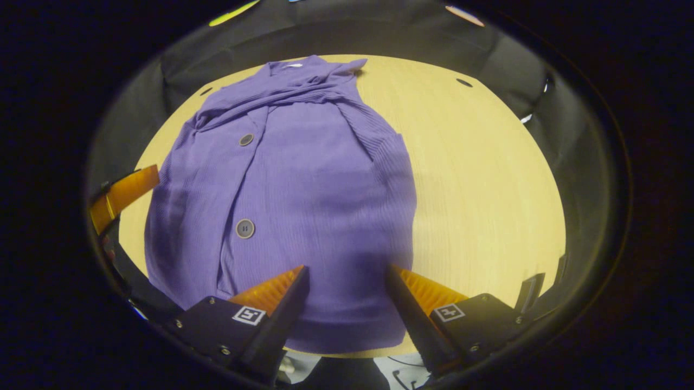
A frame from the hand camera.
Distance of the surface at (301,223) from camera < 4 inches? Write 1 for yes and 0 for no.
0
Looking at this photo, would you say the surface at (370,78) is nearer to the camera than the surface at (298,143)? Write 1 for yes and 0 for no.
0
By what amount is the surface at (309,130) deeper than the surface at (379,311)?
3.1 inches farther.
